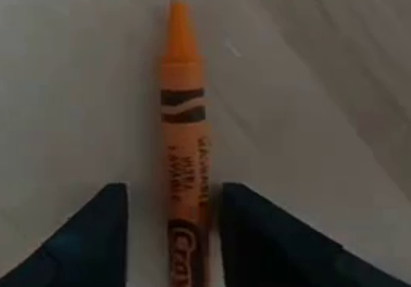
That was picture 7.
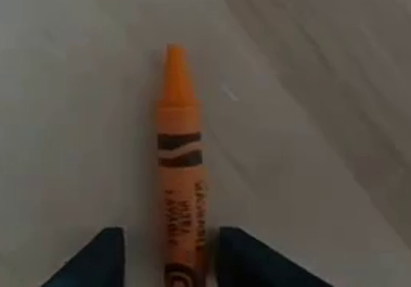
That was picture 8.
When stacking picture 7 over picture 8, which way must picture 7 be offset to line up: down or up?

down

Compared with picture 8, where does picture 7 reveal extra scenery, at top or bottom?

bottom

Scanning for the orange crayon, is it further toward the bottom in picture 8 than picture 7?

yes

